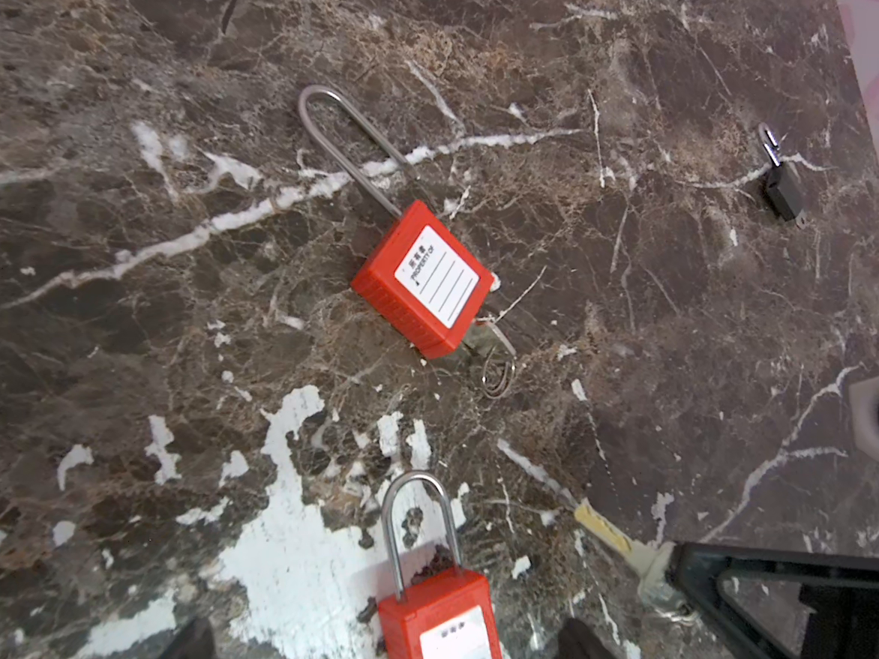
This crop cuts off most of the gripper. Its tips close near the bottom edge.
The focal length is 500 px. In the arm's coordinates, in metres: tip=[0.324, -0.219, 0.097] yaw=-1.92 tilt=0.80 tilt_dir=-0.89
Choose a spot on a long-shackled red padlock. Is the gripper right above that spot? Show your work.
Long-shackled red padlock: pixel (438, 624)
Where the gripper would land: (255, 570)
Gap right in the image ≈ 0.060 m
Gap up in the image ≈ -0.020 m
Image right, in the arm's axes = (cos(yaw), sin(yaw)) = (cos(-1.92), sin(-1.92)) = (-0.342, -0.940)
Image up, in the arm's axes = (-sin(yaw), cos(yaw)) = (0.940, -0.342)
Move = gap right * image right + gap up * image up = 0.060 * (-0.342, -0.940) + (-0.020) * (0.940, -0.342) = (-0.039, -0.050) m
New position = tip + move = (0.324, -0.219) + (-0.039, -0.050) = (0.285, -0.269) m
Distance to move = sqrt((-0.039)^2 + (-0.050)^2) = 0.063 m
Lined up (within 0.02 m)? 0.063 >= 0.02, so no
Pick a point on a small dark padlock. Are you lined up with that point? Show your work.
Small dark padlock: pixel (778, 183)
Where the gripper would land: (255, 570)
Gap right in the image ≈ 0.360 m
Gap up in the image ≈ 0.214 m
Image right, in the arm's axes = (cos(yaw), sin(yaw)) = (cos(-1.92), sin(-1.92)) = (-0.342, -0.940)
Image up, in the arm's axes = (-sin(yaw), cos(yaw)) = (0.940, -0.342)
Move = gap right * image right + gap up * image up = 0.360 * (-0.342, -0.940) + 0.214 * (0.940, -0.342) = (0.078, -0.412) m
New position = tip + move = (0.324, -0.219) + (0.078, -0.412) = (0.402, -0.631) m
Distance to move = sqrt(0.078^2 + (-0.412)^2) = 0.419 m
Lined up (within 0.02 m)? 0.419 >= 0.02, so no
